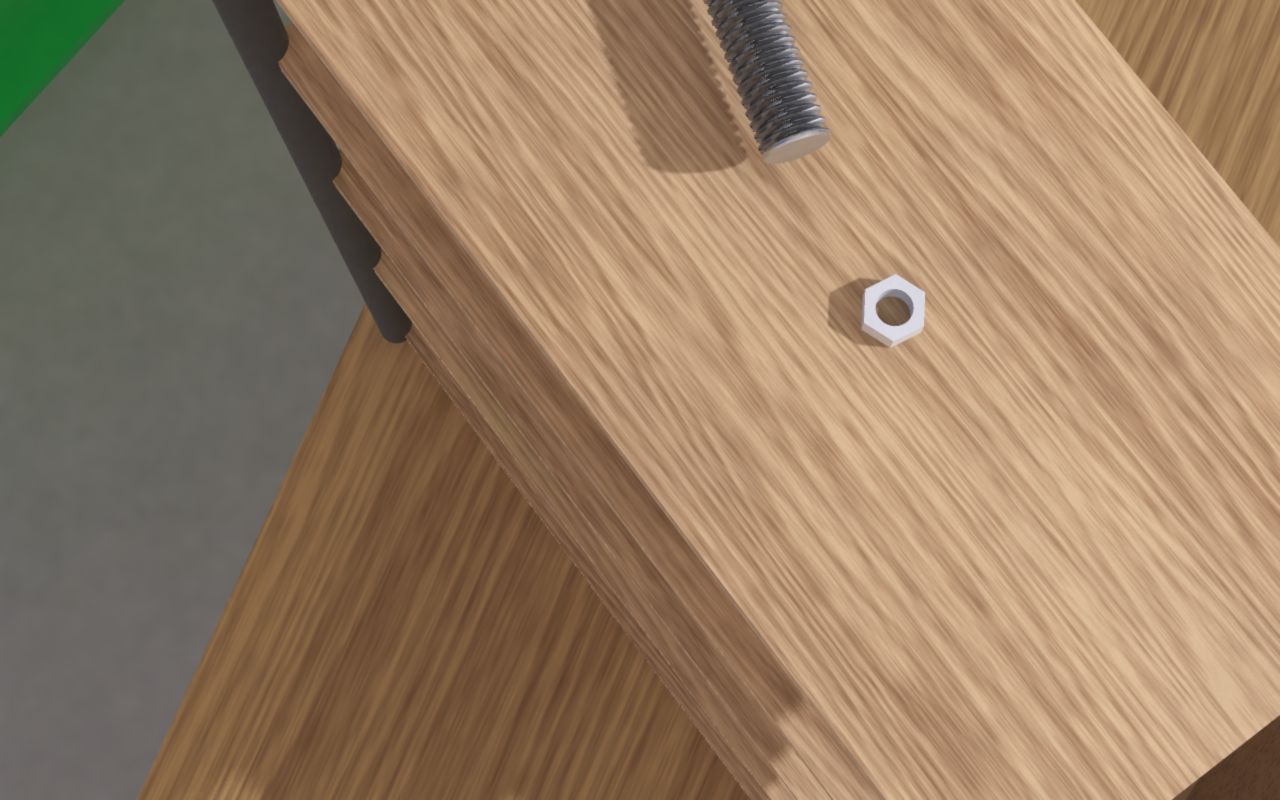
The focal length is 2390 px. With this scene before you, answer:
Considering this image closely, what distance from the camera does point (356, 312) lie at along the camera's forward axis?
2075mm

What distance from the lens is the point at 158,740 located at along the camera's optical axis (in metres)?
2.00

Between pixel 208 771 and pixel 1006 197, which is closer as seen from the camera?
pixel 1006 197

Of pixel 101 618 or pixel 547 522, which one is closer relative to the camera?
pixel 547 522

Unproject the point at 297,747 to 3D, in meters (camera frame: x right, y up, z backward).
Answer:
(-0.172, -0.174, -1.198)

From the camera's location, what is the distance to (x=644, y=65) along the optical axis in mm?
661

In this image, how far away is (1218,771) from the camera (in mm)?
1158

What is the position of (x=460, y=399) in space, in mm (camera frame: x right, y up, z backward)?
(-92, 0, -1222)

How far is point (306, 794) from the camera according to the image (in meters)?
1.19

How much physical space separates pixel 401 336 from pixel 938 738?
0.64 meters

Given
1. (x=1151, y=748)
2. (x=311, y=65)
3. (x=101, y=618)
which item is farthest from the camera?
(x=101, y=618)

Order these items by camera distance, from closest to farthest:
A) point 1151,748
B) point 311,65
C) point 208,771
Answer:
point 1151,748 < point 311,65 < point 208,771

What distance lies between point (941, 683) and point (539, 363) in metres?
0.22

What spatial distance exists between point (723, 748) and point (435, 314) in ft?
1.13

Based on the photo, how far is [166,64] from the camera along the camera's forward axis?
2119mm

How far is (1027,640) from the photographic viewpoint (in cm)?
63.0

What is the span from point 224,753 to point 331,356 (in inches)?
35.36

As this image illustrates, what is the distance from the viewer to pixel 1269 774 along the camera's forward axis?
1.05 metres

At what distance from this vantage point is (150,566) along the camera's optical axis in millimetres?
2033

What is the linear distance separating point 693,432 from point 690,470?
0.034 feet

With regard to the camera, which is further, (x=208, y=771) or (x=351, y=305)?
(x=351, y=305)

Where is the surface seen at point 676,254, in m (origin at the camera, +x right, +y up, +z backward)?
(0.010, 0.040, -0.651)

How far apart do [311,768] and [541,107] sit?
0.61 metres
